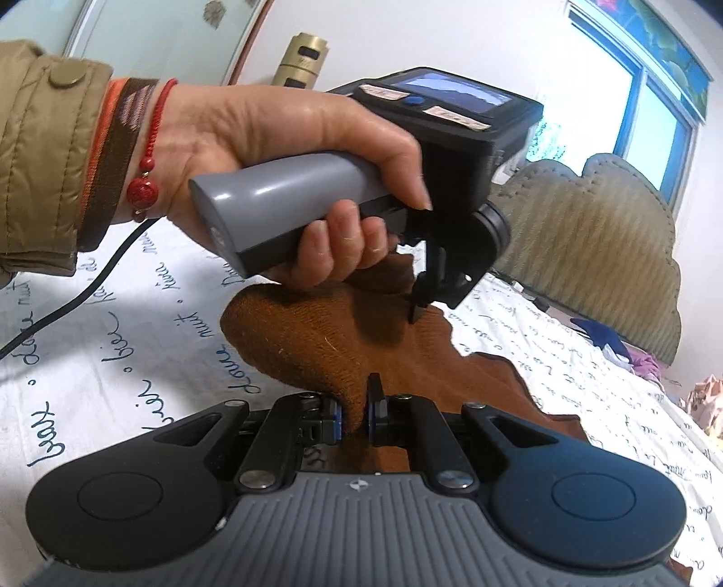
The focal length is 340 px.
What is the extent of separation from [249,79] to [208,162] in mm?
1292

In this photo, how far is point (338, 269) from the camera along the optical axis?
140 millimetres

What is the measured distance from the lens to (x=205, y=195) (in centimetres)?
9.2

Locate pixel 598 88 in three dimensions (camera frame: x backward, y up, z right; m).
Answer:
(-1.016, 0.992, 1.121)

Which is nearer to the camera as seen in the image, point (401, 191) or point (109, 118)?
point (109, 118)

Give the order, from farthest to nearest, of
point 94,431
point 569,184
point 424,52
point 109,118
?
1. point 569,184
2. point 424,52
3. point 94,431
4. point 109,118

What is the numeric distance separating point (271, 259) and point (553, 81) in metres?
1.562

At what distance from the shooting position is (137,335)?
0.643 feet

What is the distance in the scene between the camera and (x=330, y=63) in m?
1.029

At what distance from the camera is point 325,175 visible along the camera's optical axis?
0.379 feet

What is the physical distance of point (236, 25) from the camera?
81.7 cm

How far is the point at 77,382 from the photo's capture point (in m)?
0.138

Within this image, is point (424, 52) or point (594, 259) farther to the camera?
point (594, 259)

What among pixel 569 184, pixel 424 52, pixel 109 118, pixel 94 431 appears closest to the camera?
pixel 109 118

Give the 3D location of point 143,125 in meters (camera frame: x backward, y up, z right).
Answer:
(-0.086, 0.061, -0.074)

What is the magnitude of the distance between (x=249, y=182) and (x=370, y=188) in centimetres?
5.2

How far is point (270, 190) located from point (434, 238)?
111 millimetres

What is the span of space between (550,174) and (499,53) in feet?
1.808

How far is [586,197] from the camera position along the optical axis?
1.153 meters

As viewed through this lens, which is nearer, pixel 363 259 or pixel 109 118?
pixel 109 118

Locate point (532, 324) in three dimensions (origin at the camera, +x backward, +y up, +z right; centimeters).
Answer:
(-58.9, -4.5, 33.8)

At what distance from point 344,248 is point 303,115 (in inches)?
2.11

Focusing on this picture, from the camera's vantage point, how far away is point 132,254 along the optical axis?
267mm
